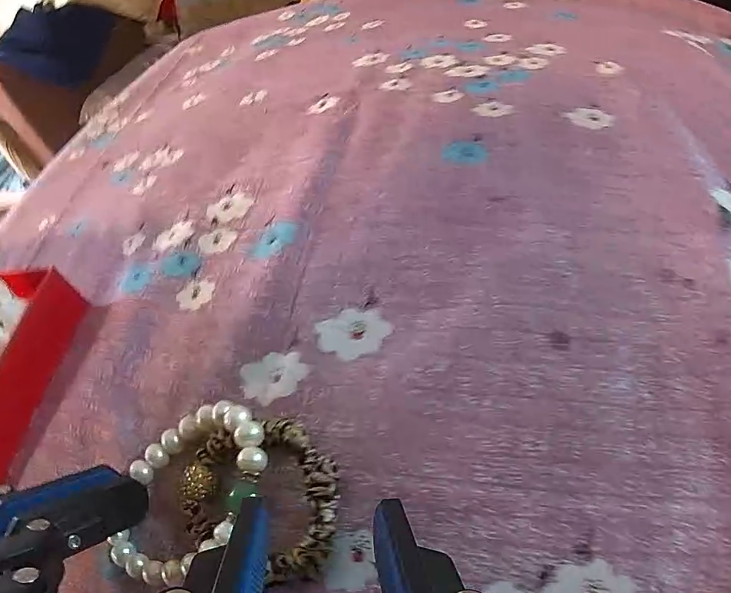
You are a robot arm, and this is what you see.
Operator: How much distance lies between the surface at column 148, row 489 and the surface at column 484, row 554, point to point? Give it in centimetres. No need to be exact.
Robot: Approximately 12 cm.
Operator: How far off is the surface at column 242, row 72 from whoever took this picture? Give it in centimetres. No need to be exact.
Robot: About 39 cm from the camera.
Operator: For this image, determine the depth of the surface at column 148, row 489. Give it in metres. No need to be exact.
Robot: That's 0.15 m.
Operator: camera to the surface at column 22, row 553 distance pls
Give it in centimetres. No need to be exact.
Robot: 9 cm from the camera.
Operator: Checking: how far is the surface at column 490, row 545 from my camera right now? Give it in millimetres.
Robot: Depth: 114 mm.
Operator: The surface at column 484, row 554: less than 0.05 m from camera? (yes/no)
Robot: no
